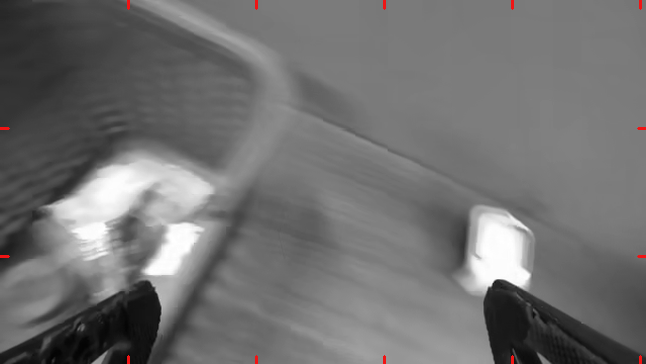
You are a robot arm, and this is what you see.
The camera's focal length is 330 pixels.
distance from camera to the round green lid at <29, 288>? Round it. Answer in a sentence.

From where the picture was taken, the round green lid at <29, 288> is about 16 inches away.

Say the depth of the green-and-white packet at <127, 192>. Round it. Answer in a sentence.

The camera sees the green-and-white packet at <127, 192> at a depth of 18 inches.

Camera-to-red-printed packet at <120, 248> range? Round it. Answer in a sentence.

The camera depth at the red-printed packet at <120, 248> is 17 inches.

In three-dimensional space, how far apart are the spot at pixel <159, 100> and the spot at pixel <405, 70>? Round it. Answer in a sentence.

distance from the spot at pixel <159, 100> to the spot at pixel <405, 70> is roughly 14 inches

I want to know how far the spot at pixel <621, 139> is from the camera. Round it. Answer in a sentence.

In this image, the depth of the spot at pixel <621, 139> is roughly 18 inches.

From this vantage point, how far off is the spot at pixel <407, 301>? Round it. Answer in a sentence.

The spot at pixel <407, 301> lies at roughly 21 inches from the camera.

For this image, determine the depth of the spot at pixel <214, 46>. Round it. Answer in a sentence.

The camera sees the spot at pixel <214, 46> at a depth of 13 inches.

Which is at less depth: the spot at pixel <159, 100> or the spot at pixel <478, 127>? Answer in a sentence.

Checking the spot at pixel <159, 100> against the spot at pixel <478, 127>, the one with less depth is the spot at pixel <159, 100>.

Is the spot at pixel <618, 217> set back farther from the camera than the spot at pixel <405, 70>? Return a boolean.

true

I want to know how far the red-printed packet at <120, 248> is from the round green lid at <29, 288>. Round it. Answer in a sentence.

The round green lid at <29, 288> lies at a distance from the red-printed packet at <120, 248> of about 4 inches.

